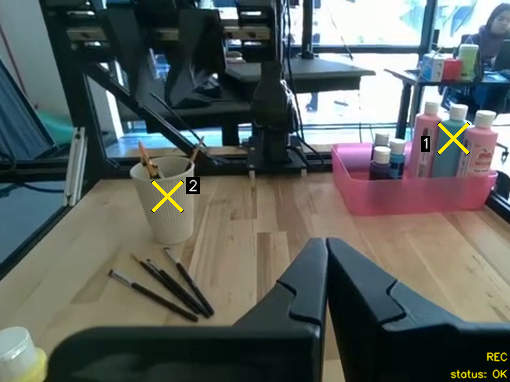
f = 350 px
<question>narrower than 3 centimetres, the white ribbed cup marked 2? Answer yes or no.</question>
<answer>No</answer>
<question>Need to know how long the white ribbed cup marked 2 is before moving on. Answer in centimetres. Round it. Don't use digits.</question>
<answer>Thirteen centimetres</answer>
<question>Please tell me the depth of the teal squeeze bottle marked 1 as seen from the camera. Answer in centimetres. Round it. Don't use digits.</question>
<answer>Fifty-eight centimetres</answer>
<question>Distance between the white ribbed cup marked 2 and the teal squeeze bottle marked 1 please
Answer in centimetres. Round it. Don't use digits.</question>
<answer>Forty-six centimetres</answer>
